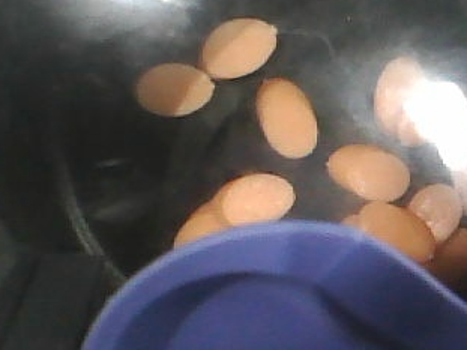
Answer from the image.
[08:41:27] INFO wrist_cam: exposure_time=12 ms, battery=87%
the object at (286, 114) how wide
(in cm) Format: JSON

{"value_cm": 1.8}

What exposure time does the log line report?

The log line reports an exposure time of 12 ms.

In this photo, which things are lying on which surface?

Orange-brown oval pieces are lying on a shiny dark surface.

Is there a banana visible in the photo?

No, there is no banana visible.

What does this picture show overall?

It shows several orange-brown oval pieces, possibly small sausages, on a shiny dark surface, with a blue-purple object in the foreground.

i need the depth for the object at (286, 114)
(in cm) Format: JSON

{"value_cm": 23.3}

